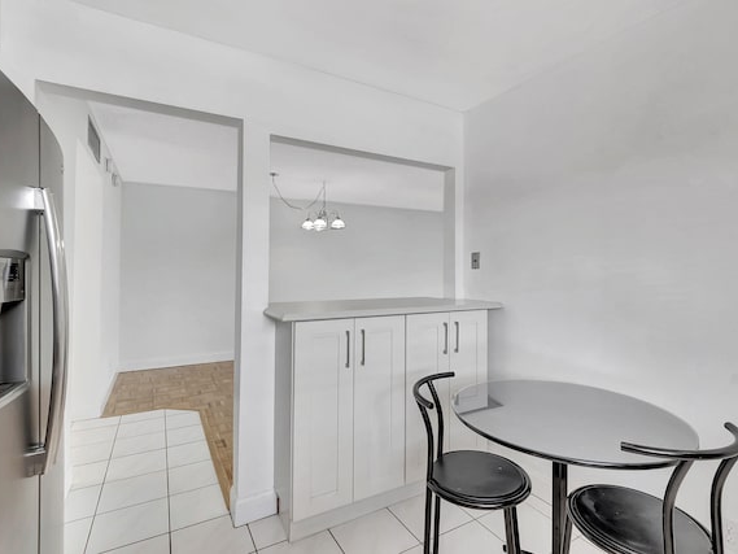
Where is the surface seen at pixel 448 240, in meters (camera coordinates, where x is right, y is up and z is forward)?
(0.61, 0.28, 2.82)

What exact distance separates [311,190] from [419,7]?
3.90 metres

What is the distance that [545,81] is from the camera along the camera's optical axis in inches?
87.3

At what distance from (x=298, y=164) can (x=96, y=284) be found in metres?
2.28

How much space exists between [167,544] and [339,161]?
3.50 meters

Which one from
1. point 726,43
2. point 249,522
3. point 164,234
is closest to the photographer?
point 726,43

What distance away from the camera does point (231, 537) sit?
6.07 ft

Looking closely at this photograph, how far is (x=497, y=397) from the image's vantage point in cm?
163

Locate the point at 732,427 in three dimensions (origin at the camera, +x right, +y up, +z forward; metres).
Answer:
(1.13, -0.47, 1.13)

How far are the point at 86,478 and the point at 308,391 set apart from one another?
1.73 metres

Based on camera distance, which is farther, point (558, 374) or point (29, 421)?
point (558, 374)

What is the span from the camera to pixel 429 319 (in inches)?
85.9

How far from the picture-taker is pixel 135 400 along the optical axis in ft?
12.7

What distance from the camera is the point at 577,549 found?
1.75 m

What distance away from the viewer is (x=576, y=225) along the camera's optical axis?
206 cm

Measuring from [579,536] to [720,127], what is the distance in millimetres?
1988

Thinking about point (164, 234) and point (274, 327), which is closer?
point (274, 327)

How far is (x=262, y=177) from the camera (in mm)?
2034

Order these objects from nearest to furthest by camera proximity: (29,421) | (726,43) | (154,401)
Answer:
(29,421)
(726,43)
(154,401)

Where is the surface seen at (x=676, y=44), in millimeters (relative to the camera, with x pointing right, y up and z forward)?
(1381, 1042, 1638)

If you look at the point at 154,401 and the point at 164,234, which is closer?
the point at 154,401

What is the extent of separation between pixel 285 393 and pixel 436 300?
1.34 meters

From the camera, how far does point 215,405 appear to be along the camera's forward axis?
3721mm
